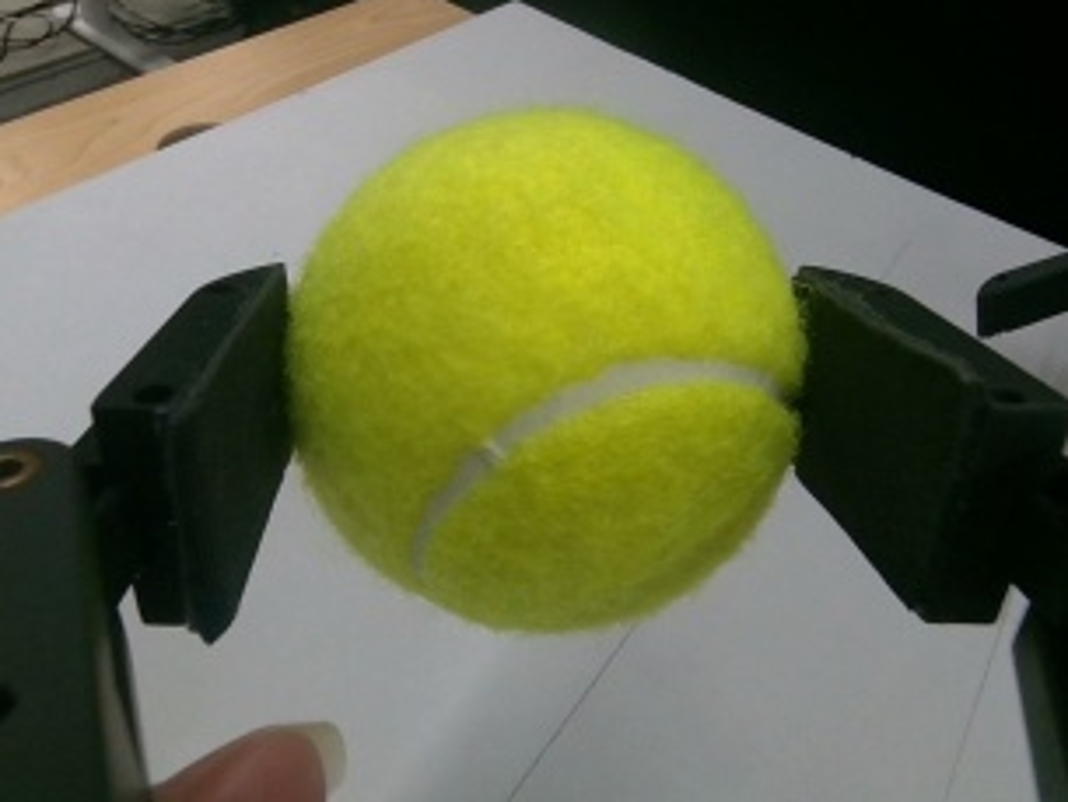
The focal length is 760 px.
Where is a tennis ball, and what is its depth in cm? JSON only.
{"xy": [548, 341], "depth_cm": 6.6}
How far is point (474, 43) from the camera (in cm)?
48.0
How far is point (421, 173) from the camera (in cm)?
7.5
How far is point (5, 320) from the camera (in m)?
0.280
